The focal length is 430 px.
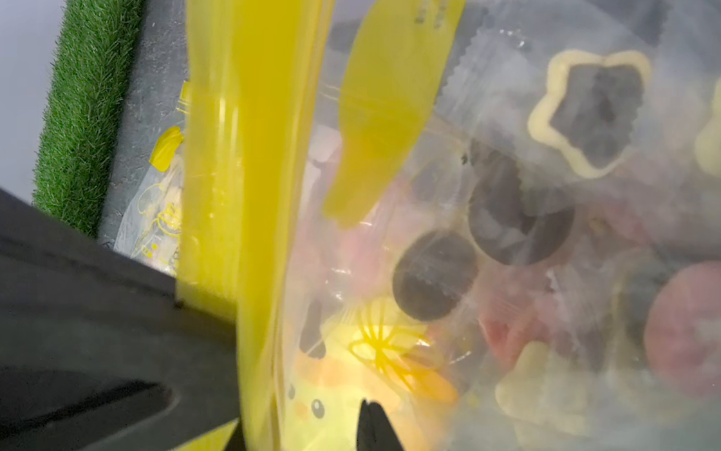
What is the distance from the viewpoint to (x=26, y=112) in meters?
0.57

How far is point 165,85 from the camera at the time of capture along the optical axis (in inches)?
15.76

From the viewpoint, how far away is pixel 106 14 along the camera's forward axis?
42.0cm

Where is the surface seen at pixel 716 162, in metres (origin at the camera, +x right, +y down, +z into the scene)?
(0.114, -0.020, 0.156)

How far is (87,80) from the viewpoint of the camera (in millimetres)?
424

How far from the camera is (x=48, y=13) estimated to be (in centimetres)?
56.3

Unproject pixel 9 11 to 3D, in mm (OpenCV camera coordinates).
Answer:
(-493, -278, 526)

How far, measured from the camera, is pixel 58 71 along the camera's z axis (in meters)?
0.47

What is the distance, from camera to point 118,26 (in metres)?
0.42

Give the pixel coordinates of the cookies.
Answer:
(704, 337)

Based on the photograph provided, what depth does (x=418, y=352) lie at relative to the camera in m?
0.18
